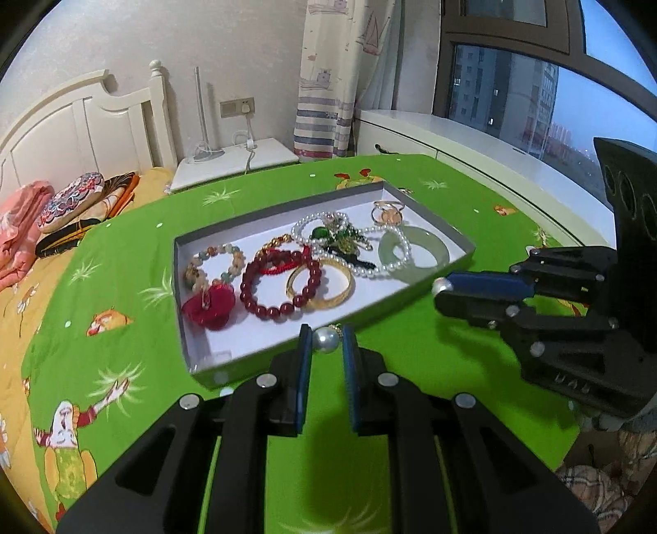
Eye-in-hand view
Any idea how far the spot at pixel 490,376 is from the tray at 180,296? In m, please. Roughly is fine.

0.28 meters.

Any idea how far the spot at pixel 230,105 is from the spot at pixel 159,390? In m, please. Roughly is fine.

1.30 meters.

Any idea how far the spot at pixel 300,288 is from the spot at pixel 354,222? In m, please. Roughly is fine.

0.13 meters.

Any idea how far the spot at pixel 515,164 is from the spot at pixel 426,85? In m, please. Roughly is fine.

0.67 meters.

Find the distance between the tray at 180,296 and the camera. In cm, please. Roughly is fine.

20 centimeters.

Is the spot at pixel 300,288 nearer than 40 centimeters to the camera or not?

Yes.

